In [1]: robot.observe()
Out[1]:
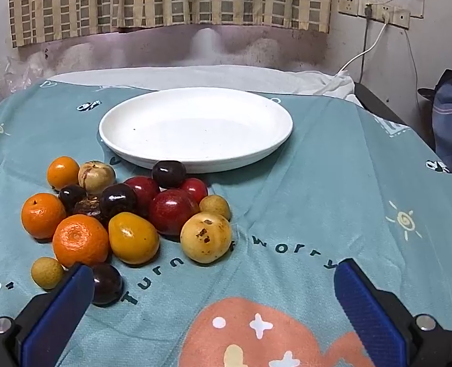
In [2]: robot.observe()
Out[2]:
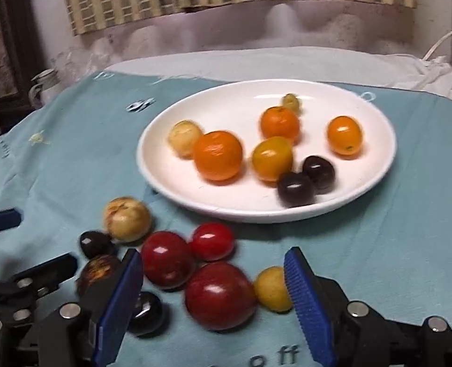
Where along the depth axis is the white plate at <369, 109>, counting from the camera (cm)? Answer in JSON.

{"estimate_cm": 28.5}

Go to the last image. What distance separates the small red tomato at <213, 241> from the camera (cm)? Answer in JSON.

{"estimate_cm": 19.4}

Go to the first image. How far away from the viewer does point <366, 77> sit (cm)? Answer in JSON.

{"estimate_cm": 109.6}

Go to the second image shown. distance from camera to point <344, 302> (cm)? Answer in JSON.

{"estimate_cm": 8.0}

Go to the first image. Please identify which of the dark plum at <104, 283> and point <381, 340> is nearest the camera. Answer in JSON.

{"estimate": "point <381, 340>"}

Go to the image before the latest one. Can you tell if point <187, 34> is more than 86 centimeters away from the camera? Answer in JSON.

{"estimate": true}

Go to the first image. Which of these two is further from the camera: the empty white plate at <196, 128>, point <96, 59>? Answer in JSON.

{"estimate": "point <96, 59>"}

